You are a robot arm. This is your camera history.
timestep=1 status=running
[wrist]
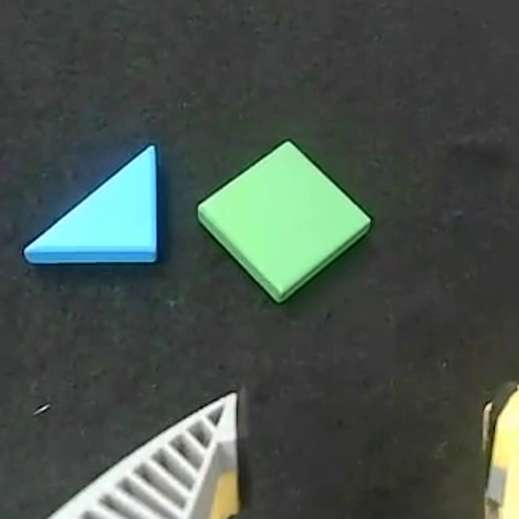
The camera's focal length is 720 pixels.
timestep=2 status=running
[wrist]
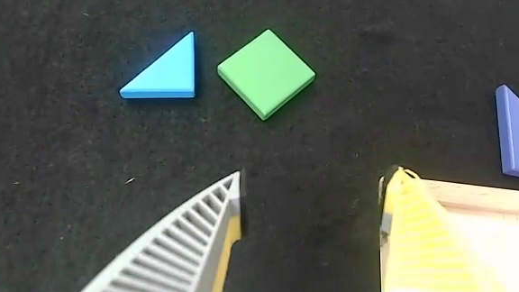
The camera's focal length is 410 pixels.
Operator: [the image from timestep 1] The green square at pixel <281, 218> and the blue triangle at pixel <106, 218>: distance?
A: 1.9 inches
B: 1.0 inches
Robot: A
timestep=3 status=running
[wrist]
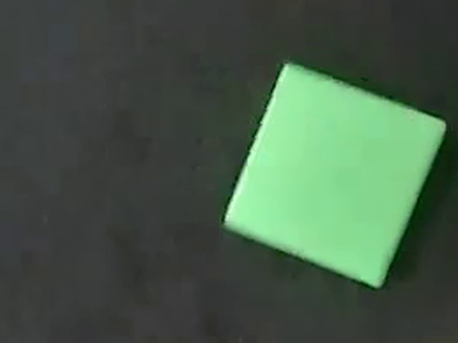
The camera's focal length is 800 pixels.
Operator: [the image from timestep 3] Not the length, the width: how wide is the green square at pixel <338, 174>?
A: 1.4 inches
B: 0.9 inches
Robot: A
